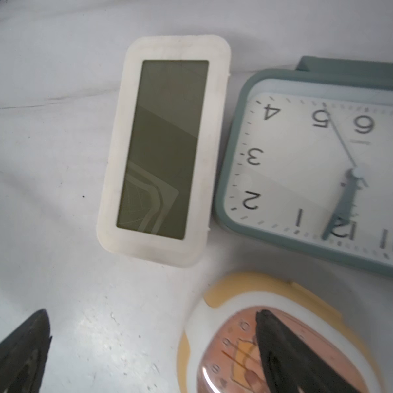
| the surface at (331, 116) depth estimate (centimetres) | 15 |
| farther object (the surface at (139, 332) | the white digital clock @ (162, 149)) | surface at (139, 332) |
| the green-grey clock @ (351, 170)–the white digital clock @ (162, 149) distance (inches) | 4 |
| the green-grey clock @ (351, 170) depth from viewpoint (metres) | 0.15 |
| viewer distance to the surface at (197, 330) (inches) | 5 |
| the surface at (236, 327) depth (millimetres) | 136 |
